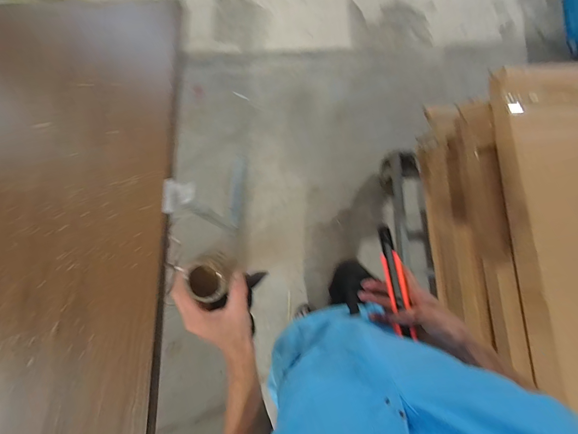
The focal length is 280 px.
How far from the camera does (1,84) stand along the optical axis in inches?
37.15

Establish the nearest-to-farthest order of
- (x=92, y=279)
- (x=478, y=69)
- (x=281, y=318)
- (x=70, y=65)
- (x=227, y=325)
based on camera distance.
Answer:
(x=227, y=325), (x=92, y=279), (x=70, y=65), (x=281, y=318), (x=478, y=69)

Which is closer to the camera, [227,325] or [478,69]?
[227,325]

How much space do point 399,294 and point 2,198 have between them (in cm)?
87.3

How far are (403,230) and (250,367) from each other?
37.18 inches

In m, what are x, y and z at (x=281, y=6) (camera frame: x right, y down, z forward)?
(-0.050, -1.390, 1.857)

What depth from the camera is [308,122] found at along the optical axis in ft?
5.063

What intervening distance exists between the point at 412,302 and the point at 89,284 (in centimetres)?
63.8

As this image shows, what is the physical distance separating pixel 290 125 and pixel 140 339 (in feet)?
4.205

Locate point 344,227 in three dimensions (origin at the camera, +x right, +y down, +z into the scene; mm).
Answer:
(291, 54, 1459)

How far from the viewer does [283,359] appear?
54.2cm

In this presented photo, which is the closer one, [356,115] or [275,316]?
[275,316]

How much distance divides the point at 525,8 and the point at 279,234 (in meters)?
2.185

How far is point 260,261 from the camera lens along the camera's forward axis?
1.432 m

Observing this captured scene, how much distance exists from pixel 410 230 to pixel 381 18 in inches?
53.06

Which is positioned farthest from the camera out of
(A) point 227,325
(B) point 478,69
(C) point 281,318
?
(B) point 478,69

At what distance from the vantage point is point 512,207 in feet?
2.378

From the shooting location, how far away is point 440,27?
1.813 meters

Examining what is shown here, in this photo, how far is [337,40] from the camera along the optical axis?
5.920 feet

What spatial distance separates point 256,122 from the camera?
1.579 metres

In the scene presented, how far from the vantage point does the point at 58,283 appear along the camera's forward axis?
599 mm

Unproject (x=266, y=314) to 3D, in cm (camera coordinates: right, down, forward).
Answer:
(-10.7, 47.2, 136.4)

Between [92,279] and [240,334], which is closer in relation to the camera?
[240,334]
